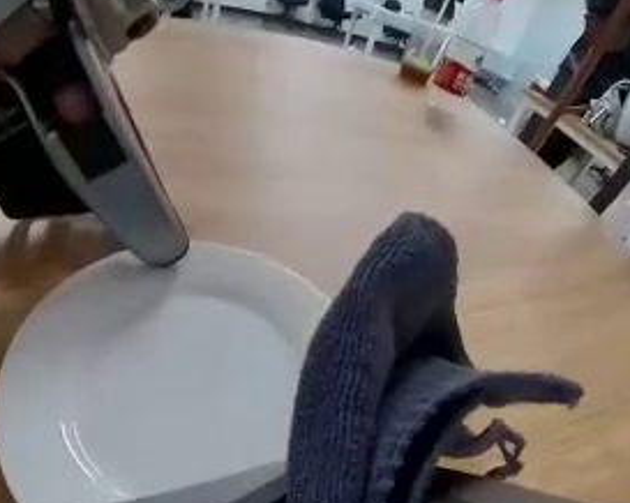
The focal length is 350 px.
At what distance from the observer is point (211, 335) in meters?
0.15

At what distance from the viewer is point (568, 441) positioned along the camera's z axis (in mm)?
154

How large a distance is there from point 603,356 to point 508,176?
0.28 m

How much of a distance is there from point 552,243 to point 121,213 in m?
0.38

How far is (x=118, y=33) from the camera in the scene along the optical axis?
0.468ft

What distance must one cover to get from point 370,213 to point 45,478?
246mm

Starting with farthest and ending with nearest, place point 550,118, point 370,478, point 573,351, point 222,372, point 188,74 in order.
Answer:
point 550,118, point 188,74, point 573,351, point 222,372, point 370,478

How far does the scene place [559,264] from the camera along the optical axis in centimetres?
29.8

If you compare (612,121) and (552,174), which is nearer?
(552,174)

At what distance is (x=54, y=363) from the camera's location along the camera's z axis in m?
0.12

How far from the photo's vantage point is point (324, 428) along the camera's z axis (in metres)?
0.07

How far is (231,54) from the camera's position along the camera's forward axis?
48.4cm

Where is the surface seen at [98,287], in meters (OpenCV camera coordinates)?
(-0.100, 0.015, 0.149)

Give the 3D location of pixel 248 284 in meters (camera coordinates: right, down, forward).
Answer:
(-0.033, 0.016, 0.172)

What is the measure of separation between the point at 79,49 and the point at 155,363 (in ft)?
0.40

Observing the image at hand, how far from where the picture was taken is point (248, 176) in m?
0.26

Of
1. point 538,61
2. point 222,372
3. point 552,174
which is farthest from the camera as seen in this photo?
point 538,61

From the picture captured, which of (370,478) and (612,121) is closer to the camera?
(370,478)

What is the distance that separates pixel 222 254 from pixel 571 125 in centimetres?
174.6

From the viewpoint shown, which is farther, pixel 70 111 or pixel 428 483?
pixel 70 111

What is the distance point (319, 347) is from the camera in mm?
80

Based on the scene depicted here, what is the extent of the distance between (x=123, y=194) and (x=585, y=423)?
10.99 inches

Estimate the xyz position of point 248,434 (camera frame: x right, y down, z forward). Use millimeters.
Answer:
(-27, 71, 125)
